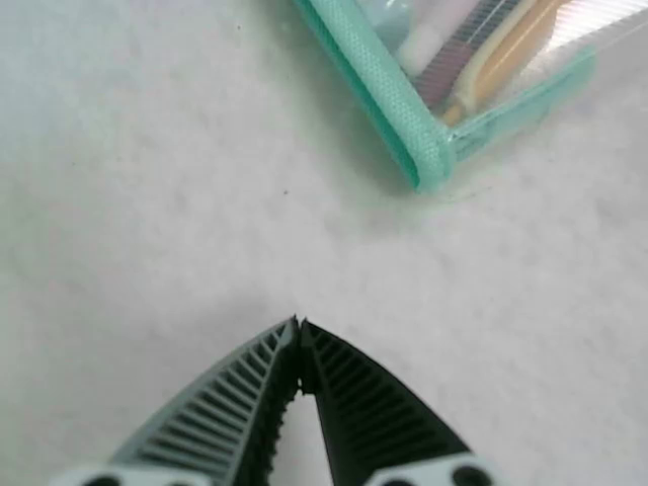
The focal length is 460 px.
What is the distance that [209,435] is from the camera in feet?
0.282

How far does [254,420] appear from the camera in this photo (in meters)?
0.091

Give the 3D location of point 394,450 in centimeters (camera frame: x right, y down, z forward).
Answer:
(1.5, 3.9, 8.5)

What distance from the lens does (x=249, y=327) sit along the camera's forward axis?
6.68 inches

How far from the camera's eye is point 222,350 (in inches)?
6.66

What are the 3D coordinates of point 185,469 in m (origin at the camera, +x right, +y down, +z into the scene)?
(-0.022, 0.040, 0.079)

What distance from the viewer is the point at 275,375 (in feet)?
0.349

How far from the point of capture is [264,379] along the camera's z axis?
102 mm

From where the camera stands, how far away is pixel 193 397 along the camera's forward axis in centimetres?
9.5

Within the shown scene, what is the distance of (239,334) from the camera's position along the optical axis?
17.0 cm

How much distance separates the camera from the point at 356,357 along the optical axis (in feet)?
0.363
